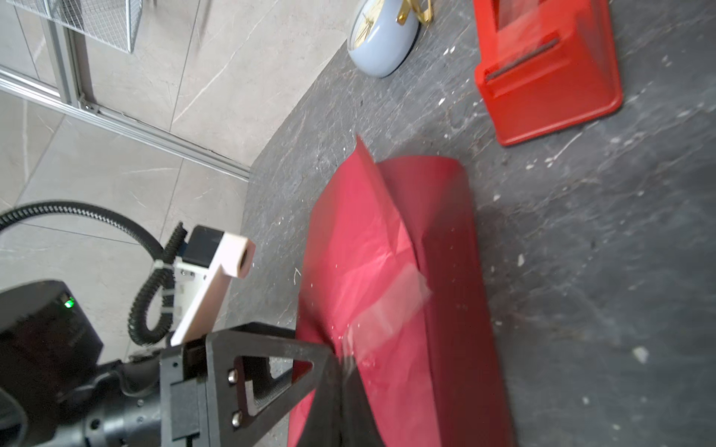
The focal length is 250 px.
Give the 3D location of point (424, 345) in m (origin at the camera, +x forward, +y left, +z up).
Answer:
(0.118, -0.038, -0.054)

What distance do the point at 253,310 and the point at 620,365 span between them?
499 millimetres

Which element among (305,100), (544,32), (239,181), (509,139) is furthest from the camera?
(239,181)

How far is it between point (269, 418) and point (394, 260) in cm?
11.6

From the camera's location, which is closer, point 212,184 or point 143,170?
point 143,170

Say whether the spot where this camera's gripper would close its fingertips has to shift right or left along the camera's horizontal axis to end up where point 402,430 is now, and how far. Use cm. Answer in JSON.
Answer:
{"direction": "right", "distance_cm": 2.8}

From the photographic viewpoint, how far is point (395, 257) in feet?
0.47

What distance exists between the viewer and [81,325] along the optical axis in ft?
0.54

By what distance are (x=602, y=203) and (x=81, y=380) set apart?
12.94 inches

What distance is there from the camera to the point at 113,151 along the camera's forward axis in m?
0.65

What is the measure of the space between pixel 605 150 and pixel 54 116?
0.96 meters

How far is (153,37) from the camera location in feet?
1.59

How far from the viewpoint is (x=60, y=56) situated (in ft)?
1.59

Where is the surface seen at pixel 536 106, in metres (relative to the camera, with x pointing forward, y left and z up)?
(0.146, -0.113, 0.064)

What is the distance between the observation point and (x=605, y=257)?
0.13 m

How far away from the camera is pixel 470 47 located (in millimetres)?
233

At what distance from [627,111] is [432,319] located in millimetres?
154

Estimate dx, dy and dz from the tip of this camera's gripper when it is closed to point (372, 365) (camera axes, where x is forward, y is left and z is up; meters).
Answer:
(0.046, -0.017, -0.023)

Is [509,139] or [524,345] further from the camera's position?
[509,139]

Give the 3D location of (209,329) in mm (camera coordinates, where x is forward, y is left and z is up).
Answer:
(205, 109, -80)

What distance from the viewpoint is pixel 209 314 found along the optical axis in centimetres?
19.8

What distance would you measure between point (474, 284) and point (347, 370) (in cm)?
11.6

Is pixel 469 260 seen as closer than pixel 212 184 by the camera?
Yes

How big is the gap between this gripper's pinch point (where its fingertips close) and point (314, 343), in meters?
0.09

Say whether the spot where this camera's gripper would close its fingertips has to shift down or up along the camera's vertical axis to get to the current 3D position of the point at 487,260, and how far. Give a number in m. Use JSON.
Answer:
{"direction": "up", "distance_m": 0.026}

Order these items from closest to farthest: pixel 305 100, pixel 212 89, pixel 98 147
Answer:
pixel 305 100
pixel 212 89
pixel 98 147

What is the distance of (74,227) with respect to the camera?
56.1 centimetres
